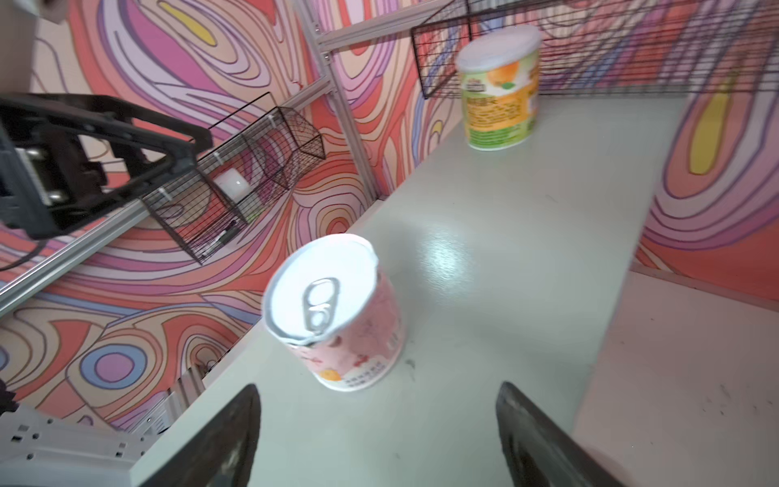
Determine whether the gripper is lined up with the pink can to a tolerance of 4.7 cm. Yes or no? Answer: Yes.
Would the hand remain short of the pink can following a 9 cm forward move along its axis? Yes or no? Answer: No.
